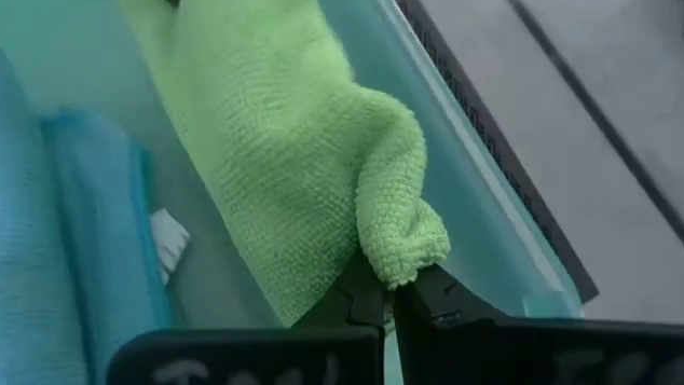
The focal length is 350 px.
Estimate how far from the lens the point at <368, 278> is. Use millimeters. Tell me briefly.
Close to 78 millimeters.
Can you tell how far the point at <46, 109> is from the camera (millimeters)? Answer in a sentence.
It's roughly 158 millimeters from the lens.
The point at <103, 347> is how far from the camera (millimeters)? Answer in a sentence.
The point at <103, 347> sits about 120 millimeters away.
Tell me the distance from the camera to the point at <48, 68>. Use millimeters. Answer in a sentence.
The point at <48, 68> sits about 165 millimeters away.
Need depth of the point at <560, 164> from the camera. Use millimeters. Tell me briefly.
About 1104 millimeters from the camera.
